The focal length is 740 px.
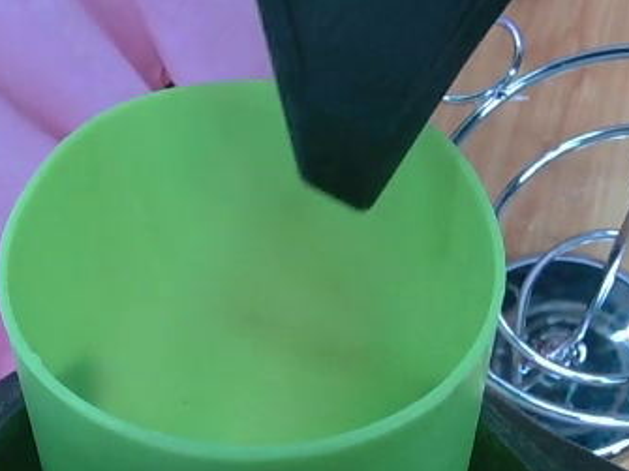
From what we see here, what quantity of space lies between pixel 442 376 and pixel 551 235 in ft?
1.400

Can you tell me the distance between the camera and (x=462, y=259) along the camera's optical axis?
0.122 meters

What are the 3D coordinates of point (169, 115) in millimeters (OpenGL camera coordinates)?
(-27, 22, -138)

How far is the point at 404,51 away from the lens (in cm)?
10.5

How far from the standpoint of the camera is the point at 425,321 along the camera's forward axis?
13.8cm

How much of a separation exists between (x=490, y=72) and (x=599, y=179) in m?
0.119

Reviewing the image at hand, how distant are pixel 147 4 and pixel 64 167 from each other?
24.7 centimetres

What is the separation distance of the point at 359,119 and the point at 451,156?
21 mm

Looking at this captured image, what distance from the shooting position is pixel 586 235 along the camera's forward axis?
0.517 metres

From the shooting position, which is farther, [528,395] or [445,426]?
[528,395]

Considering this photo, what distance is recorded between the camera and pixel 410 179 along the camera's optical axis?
0.434 ft

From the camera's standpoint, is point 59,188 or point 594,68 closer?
point 59,188

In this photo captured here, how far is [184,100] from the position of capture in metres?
0.139

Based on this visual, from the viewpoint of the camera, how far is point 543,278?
0.501 m

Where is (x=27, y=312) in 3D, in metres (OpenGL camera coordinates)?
(-0.043, -0.011, -0.106)

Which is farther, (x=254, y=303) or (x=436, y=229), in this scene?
(x=254, y=303)

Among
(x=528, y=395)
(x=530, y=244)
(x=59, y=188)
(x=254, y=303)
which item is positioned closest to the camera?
(x=59, y=188)

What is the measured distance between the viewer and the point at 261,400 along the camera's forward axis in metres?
0.169

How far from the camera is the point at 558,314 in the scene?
19.35 inches

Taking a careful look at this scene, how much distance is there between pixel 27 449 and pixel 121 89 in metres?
0.280

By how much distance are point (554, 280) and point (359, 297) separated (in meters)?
0.378

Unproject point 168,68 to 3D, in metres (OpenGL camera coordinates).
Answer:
(-0.076, 0.086, -0.383)

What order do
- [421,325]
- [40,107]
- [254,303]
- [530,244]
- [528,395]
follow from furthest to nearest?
1. [530,244]
2. [528,395]
3. [40,107]
4. [254,303]
5. [421,325]
